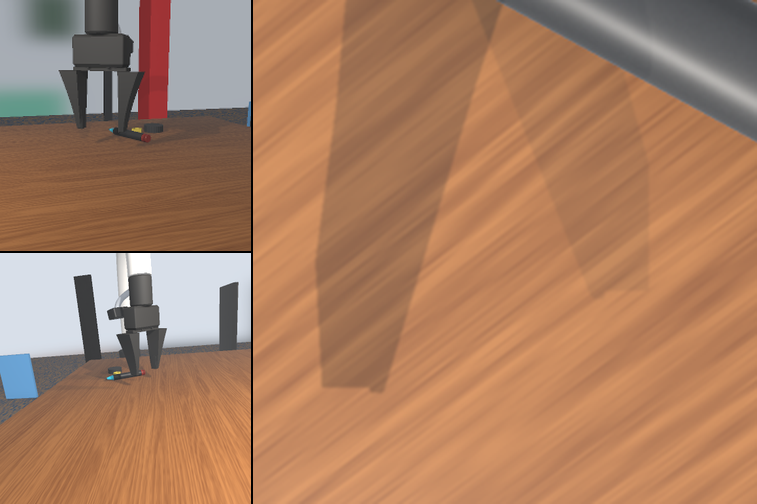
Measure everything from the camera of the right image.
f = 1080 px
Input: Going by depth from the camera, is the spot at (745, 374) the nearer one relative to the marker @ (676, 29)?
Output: Nope
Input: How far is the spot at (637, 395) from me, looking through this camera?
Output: ~15.9 centimeters
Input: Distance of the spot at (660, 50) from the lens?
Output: ~13.9 centimeters
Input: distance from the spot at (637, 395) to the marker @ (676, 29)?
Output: ~5.3 centimeters
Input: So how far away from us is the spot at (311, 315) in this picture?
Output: ~15.8 centimeters
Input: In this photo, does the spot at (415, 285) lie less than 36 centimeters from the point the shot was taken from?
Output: Yep
